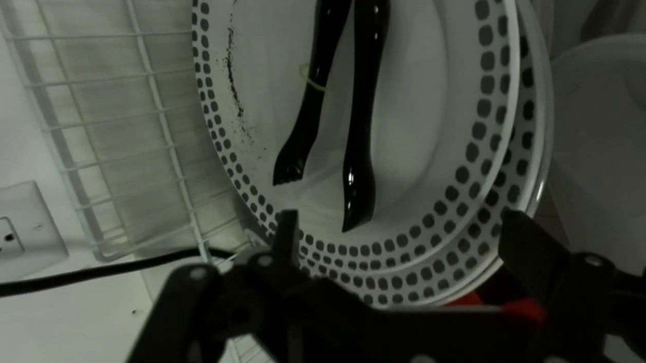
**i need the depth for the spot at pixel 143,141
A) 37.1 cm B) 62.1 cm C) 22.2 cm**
A

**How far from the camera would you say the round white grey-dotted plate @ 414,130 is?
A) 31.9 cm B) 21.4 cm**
B

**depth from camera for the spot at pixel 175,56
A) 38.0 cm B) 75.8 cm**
A

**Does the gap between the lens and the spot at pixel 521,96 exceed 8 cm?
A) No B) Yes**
B

